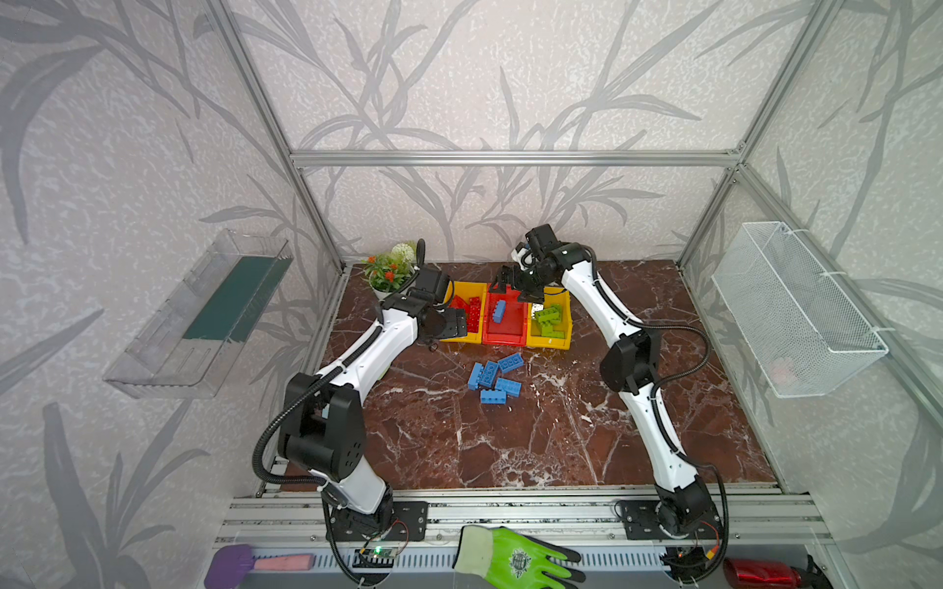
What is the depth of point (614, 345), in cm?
63.6
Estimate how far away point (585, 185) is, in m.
1.055
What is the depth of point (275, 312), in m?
0.936
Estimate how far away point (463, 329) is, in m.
0.818
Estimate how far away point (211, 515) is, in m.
0.728
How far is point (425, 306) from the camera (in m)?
0.638
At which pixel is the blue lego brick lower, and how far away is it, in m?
(493, 396), 0.906 m
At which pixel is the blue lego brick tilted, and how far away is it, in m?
(486, 377), 0.944 m
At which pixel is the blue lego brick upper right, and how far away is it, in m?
(509, 364), 0.966 m
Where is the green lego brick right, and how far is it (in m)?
(547, 331), 1.028 m
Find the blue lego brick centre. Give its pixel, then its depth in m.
(513, 388), 0.932 m
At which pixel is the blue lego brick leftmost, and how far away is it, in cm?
(477, 367), 95.1 cm
